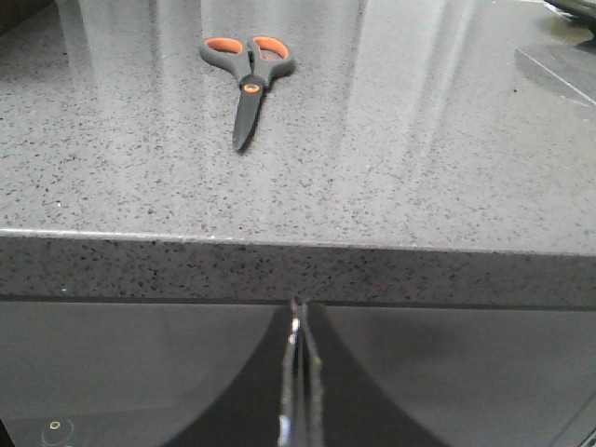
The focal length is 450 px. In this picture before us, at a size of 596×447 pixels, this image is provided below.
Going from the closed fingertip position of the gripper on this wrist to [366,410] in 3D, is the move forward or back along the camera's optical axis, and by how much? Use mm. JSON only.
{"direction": "back", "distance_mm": 48}

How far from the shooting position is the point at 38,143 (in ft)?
0.832

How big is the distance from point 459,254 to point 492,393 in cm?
11.7

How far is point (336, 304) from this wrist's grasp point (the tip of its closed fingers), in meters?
0.117

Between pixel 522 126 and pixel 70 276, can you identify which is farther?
pixel 522 126

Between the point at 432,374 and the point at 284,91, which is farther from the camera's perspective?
the point at 284,91

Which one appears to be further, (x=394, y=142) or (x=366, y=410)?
(x=394, y=142)

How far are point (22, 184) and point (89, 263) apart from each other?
56 millimetres

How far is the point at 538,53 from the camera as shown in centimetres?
51.7

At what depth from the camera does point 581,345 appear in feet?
0.860

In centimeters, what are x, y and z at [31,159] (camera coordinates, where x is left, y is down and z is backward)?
(14.1, -2.8, -24.0)

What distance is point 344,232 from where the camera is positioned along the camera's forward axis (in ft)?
0.723

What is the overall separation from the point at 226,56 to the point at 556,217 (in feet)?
0.875

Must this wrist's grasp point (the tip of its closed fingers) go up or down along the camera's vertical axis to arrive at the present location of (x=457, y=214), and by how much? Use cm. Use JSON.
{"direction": "up", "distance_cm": 3.1}

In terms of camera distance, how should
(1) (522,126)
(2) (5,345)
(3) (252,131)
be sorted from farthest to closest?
(1) (522,126)
(3) (252,131)
(2) (5,345)

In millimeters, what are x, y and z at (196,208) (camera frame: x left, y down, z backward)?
(52, -3, -223)

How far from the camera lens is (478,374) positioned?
0.889 ft

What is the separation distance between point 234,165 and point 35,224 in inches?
4.02

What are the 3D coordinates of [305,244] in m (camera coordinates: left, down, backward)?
(-0.002, 0.014, -0.211)

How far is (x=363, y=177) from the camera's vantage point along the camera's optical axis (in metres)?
0.263

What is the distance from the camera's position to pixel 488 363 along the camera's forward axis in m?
0.266

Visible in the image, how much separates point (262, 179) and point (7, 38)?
280 mm

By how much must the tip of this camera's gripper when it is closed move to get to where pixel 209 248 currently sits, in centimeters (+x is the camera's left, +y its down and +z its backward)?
(4.2, -1.6, -9.0)

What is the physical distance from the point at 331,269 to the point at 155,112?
16.4 centimetres

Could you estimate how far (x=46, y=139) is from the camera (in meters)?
0.258

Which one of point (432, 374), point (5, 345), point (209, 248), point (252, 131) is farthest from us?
point (252, 131)

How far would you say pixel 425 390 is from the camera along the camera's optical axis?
0.275 meters
